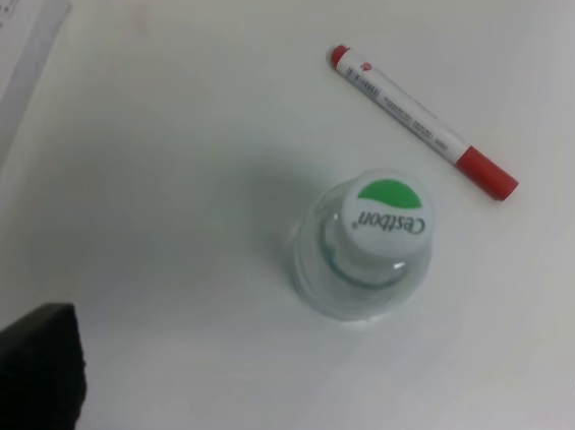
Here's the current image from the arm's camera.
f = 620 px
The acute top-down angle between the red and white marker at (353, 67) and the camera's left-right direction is 41 deg.
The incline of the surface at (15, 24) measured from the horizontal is 2 deg.
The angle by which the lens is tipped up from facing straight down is 13 deg.
